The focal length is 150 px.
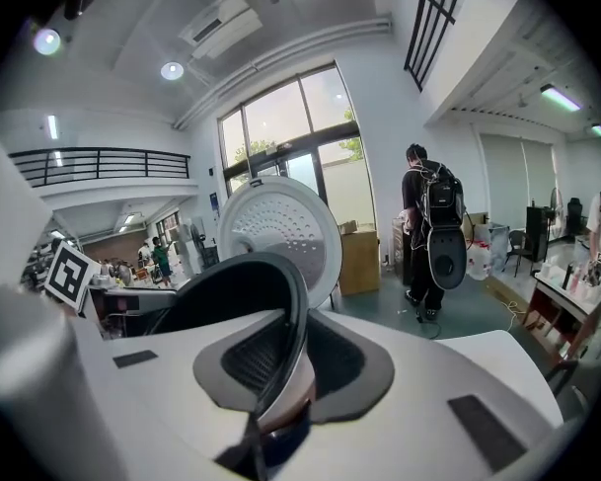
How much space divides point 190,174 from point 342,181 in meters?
4.44

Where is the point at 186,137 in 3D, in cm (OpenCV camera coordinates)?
(-367.5, -330.0, 348.9)

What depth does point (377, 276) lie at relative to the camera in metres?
1.77

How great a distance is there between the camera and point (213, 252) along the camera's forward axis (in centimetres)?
356.9

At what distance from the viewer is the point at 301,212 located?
244 mm

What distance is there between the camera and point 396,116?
1893mm

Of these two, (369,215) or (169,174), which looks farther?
(169,174)

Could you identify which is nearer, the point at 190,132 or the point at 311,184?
the point at 311,184

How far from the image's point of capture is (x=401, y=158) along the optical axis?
2.09 meters

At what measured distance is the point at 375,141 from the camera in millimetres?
2182

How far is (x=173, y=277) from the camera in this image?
400.6cm

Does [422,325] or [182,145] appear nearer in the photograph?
[422,325]

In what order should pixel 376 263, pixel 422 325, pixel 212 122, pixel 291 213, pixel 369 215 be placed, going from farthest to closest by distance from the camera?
pixel 212 122
pixel 369 215
pixel 376 263
pixel 422 325
pixel 291 213

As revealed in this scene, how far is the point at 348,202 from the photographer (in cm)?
283.9

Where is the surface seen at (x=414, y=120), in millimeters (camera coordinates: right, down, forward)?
(2004, -2060, 1788)

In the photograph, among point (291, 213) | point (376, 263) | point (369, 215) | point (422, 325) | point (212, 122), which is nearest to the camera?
point (291, 213)

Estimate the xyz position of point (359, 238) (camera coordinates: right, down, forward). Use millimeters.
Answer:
(698, -22, 1699)

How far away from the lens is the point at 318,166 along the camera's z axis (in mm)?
2851

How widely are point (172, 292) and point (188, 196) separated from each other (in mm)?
5024

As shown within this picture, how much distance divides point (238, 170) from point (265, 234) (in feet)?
13.03

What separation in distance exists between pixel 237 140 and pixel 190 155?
175.6 centimetres

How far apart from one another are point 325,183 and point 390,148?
138.4 centimetres

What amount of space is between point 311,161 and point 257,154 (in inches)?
53.56
